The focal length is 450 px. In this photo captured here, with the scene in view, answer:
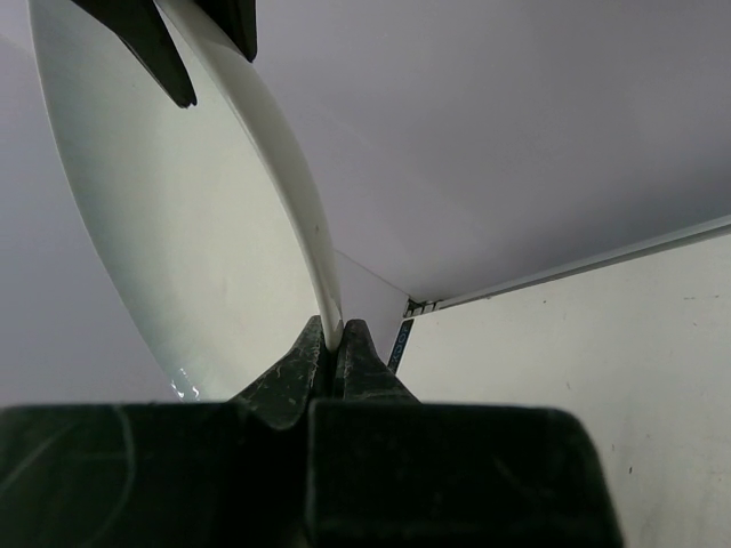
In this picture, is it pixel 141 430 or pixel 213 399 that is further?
pixel 213 399

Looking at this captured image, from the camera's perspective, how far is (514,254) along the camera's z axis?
21.50 inches

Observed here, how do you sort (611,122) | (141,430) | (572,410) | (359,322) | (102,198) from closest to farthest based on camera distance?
(141,430) < (359,322) < (102,198) < (611,122) < (572,410)

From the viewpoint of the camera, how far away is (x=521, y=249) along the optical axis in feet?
1.754

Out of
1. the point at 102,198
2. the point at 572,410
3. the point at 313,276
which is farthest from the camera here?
the point at 572,410

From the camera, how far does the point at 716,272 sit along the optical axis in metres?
0.341

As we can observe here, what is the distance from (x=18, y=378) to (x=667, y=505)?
1.995 ft

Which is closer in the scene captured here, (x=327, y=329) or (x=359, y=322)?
(x=327, y=329)

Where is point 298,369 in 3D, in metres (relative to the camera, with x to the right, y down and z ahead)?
(-0.013, 0.020, 0.097)

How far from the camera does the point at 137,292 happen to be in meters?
0.240

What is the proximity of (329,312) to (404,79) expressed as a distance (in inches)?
13.61

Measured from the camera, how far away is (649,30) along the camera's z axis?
0.296 meters

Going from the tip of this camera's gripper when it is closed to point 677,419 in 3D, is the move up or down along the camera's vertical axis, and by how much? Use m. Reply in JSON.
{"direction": "down", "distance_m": 0.083}

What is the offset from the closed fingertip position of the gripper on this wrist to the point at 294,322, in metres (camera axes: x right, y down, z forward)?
(-0.019, 0.000, 0.022)

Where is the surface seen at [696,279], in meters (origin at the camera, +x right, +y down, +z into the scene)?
(0.269, 0.001, 0.352)

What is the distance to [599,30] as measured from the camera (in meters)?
0.307

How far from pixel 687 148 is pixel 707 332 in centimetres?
14.5

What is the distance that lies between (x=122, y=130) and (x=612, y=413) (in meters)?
0.384

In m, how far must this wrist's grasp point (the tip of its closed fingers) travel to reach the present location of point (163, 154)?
0.105

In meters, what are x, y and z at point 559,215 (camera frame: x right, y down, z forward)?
(0.211, -0.066, 0.466)

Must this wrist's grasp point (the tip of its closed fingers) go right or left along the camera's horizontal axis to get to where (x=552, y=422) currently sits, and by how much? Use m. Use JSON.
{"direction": "right", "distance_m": 0.020}

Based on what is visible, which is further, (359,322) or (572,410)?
(572,410)

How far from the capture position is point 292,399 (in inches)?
3.19

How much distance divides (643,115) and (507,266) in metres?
0.258

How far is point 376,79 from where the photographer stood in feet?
1.348

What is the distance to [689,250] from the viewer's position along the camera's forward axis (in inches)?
14.51

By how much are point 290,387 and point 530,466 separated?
0.062 m
